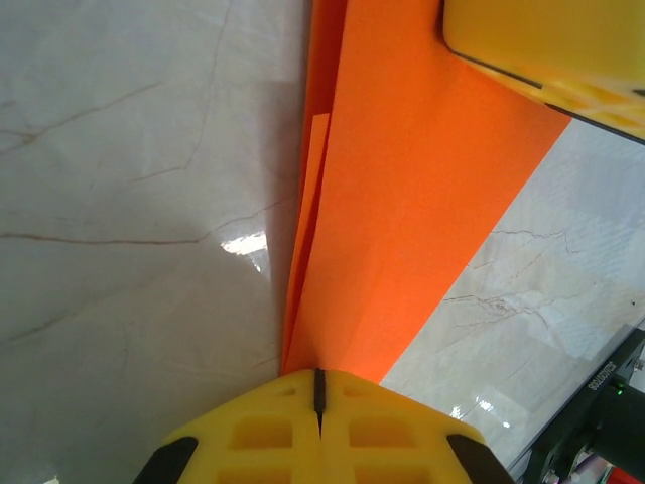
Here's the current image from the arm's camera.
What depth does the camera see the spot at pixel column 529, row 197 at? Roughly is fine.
134 mm

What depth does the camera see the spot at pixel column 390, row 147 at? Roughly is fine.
80 mm

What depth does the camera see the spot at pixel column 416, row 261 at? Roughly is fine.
101 mm

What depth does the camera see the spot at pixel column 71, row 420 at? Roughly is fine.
61 mm

